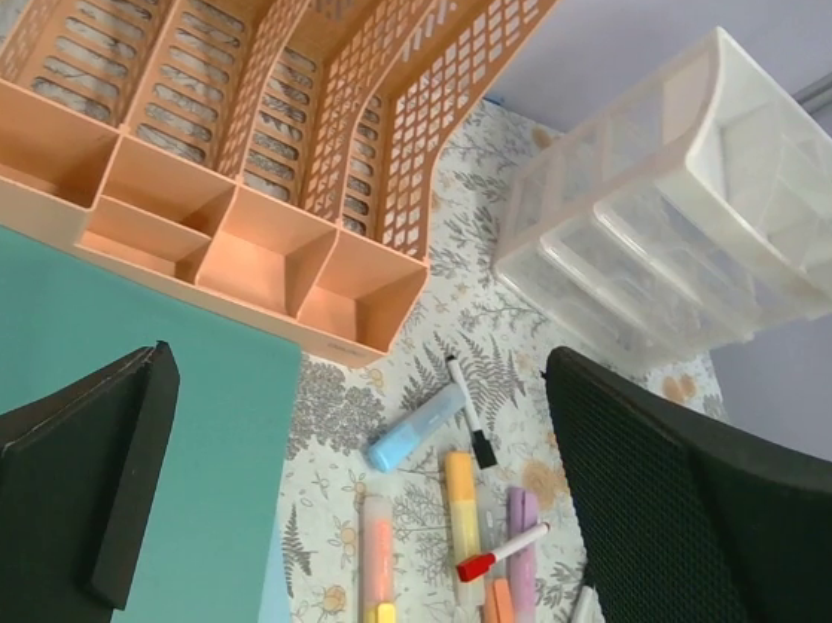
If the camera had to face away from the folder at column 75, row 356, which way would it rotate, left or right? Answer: right
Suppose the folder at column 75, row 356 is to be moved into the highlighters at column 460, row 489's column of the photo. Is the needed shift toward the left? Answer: no
